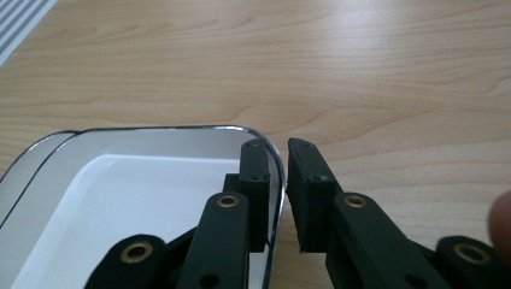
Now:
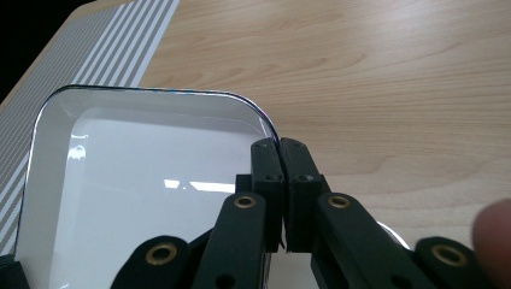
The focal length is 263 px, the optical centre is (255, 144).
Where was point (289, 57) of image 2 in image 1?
[185, 17]
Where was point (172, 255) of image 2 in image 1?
on the gripper
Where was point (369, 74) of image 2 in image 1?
[250, 35]
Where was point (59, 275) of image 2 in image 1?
out of view
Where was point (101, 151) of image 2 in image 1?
out of view
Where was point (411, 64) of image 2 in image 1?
[287, 28]
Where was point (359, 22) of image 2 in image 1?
out of view
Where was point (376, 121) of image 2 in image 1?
[245, 75]
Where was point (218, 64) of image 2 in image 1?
[116, 20]
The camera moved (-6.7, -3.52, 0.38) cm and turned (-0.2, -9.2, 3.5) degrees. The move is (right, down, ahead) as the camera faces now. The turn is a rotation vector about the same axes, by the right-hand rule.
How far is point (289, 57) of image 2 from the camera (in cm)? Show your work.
Match in image 1: (185, 17)
Lens distortion: small
Corrected for the turn = (185, 17) rotated by (0.2, 9.2, -3.5) degrees = (221, 23)
Shift in x = 221 - 289 = -68 px
Pixels from centre = 221 - 255 = -34 px
Depth = (focal length * move right - pixels from centre * move ahead) / shift = (263 * (-6.7) - (-34) * 0.38) / (-68) = (-1762.1 - (-12.92)) / (-68) = -1749.18 / (-68) = 25.7 cm
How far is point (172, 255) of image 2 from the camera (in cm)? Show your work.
Match in image 1: it moves with the camera, so can't triangulate
Depth by eye ≈ 5.5 cm
